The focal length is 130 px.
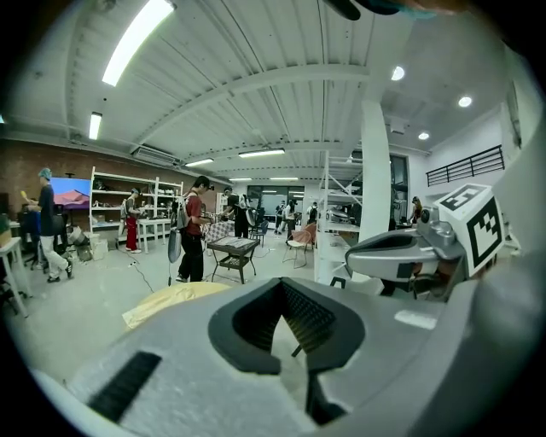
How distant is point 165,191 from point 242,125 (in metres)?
3.38

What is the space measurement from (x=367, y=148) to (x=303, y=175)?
12.249 ft

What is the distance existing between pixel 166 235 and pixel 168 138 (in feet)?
9.98

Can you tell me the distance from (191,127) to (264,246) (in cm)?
369.5

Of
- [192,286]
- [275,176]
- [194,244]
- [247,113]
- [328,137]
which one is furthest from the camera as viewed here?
[275,176]

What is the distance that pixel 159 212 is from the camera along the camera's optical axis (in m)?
3.20

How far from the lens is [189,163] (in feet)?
11.44

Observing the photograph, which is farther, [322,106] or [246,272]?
[246,272]

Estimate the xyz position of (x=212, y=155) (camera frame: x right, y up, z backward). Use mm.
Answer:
(-2055, 1873, -3610)

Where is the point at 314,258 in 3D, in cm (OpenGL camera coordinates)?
(95.1, -113.0, -317.2)

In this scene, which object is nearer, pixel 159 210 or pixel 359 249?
pixel 359 249

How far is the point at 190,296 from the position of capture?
53.2 cm

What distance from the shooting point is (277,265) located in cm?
269.8

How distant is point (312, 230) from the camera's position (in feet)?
11.49

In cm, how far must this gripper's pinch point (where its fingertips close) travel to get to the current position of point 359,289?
115.8

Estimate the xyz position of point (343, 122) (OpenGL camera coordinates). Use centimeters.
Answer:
(121.0, 170.6, -191.7)

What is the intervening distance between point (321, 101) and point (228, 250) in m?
2.58

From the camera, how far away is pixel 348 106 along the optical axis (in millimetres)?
1490

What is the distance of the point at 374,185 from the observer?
117.5 centimetres

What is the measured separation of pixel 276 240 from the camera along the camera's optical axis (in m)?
4.70

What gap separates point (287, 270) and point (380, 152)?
8.097ft

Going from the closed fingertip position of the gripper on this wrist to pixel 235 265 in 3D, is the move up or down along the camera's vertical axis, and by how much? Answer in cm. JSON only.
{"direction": "down", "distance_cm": 70.2}

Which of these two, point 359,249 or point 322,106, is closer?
point 359,249

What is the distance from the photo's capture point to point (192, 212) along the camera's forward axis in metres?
1.41

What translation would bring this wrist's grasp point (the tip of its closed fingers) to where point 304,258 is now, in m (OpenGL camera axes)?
(0.694, -1.068, -3.065)

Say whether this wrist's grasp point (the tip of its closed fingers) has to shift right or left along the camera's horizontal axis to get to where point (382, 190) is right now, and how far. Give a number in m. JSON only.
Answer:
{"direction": "right", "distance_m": 1.107}

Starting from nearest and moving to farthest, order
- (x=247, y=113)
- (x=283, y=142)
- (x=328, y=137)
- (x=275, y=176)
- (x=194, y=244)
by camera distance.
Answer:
(x=194, y=244)
(x=247, y=113)
(x=328, y=137)
(x=283, y=142)
(x=275, y=176)
